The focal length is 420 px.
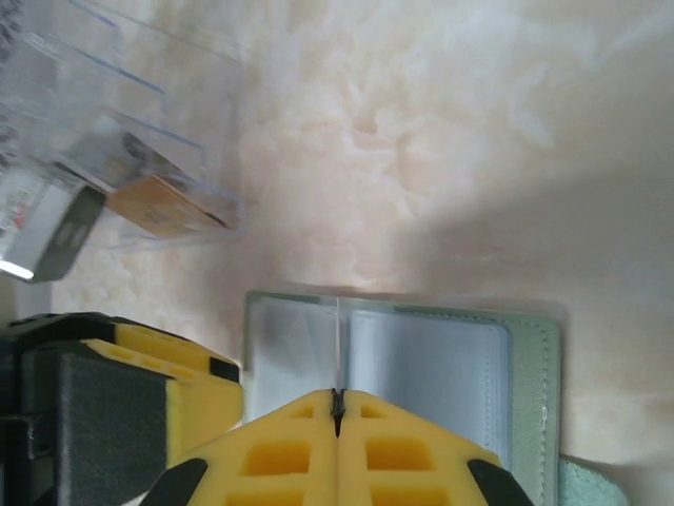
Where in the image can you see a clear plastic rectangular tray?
(126,117)

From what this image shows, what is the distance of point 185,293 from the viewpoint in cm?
28.7

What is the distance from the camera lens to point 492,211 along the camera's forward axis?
0.136m

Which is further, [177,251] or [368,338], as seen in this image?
[177,251]

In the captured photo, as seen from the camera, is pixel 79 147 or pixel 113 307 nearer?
pixel 79 147

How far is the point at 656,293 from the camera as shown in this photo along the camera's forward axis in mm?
106

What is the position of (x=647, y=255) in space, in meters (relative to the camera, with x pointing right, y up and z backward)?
(0.081, 0.000, -0.107)

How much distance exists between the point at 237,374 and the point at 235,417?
1.64 inches

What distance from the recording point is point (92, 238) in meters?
0.443

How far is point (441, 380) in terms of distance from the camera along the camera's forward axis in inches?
5.55

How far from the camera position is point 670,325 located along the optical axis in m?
0.103

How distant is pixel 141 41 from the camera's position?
0.353m

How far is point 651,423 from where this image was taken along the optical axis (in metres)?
0.106

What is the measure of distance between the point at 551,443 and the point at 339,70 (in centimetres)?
16.5

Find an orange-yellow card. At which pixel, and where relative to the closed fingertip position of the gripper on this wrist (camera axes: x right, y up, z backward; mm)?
(169, 206), offset (-97, 65, -143)

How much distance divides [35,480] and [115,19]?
423 mm

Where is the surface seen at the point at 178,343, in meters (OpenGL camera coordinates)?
(-0.078, -0.042, -0.203)

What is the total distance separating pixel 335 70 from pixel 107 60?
0.344 metres

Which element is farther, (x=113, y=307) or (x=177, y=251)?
(x=113, y=307)
